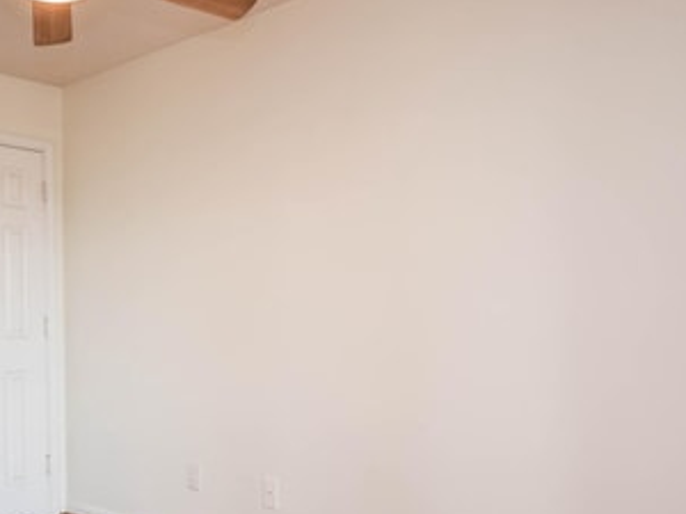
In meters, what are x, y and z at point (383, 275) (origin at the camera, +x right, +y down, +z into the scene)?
(0.14, 0.07, 2.93)

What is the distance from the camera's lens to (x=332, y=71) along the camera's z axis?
3.11m

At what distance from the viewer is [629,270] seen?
2.47 meters

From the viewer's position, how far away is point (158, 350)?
3.61m

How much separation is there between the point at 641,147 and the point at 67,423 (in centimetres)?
314

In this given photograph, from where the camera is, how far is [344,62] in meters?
3.08

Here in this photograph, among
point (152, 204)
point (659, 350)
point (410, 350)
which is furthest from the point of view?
point (152, 204)

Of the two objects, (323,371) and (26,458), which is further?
(26,458)

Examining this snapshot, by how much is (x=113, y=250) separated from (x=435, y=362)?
1921 millimetres

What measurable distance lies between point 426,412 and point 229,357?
1.00 meters

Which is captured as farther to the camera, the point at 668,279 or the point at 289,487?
the point at 289,487

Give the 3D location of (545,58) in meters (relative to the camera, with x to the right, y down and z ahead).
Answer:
(0.64, -0.65, 2.66)

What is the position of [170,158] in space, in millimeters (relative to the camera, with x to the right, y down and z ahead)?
(-867, -493, 3616)

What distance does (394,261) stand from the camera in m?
2.90

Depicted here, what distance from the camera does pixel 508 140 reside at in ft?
8.87

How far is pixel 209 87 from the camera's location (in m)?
3.49

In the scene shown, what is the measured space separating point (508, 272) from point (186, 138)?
1713mm

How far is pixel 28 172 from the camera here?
12.7ft

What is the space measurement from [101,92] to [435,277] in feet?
7.24

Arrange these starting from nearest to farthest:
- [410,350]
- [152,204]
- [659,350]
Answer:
[659,350]
[410,350]
[152,204]

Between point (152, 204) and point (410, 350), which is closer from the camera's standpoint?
point (410, 350)

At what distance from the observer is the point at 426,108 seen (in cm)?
288

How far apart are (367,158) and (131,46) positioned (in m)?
1.42
